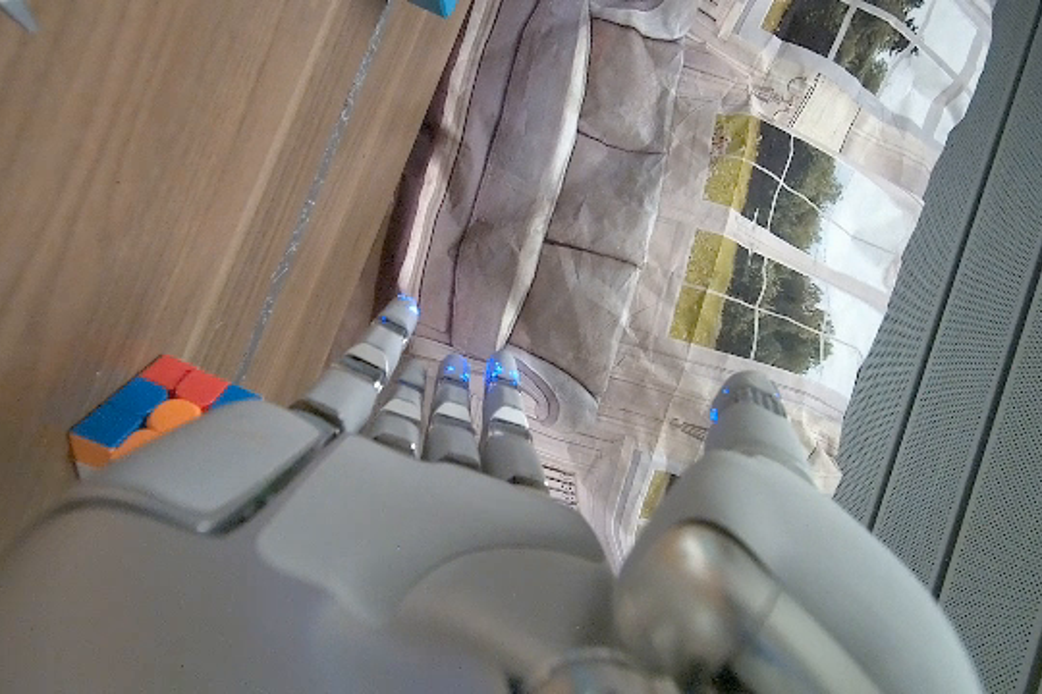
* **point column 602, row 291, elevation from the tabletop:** 321 mm.
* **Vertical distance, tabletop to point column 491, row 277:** 165 mm.
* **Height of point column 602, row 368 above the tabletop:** 367 mm.
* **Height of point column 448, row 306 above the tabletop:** 122 mm.
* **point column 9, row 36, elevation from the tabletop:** 0 mm.
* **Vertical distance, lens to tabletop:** 129 mm.
